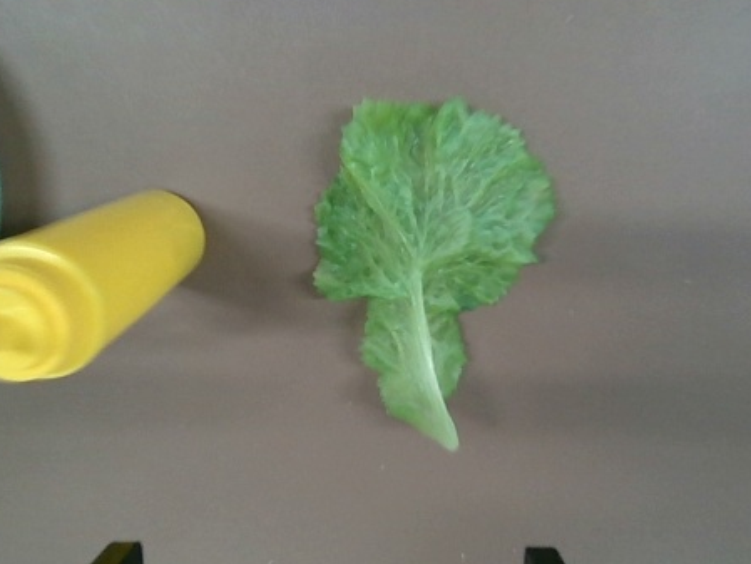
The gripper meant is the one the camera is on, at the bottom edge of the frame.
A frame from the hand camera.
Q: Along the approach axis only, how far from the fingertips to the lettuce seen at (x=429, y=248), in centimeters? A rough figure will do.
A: 16 centimeters
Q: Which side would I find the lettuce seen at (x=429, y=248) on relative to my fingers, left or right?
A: right
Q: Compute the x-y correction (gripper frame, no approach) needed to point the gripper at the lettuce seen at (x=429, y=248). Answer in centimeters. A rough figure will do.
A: right by 4 centimeters, up by 8 centimeters
